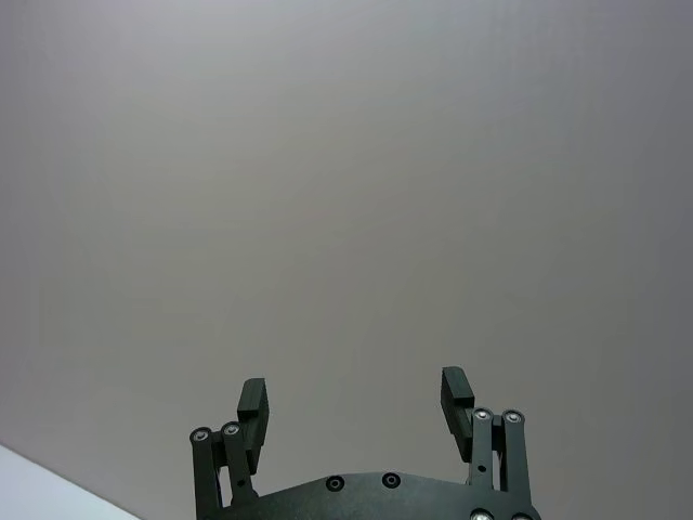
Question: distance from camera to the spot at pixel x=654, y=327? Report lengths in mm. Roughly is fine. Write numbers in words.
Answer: two hundred seventy-nine millimetres

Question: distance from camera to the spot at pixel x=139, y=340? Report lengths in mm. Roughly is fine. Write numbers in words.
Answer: four hundred ninety-four millimetres

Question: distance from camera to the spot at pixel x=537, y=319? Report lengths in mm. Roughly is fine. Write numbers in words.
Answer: three hundred eleven millimetres

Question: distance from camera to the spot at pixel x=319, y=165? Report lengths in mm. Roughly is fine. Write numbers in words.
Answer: three hundred ninety-three millimetres

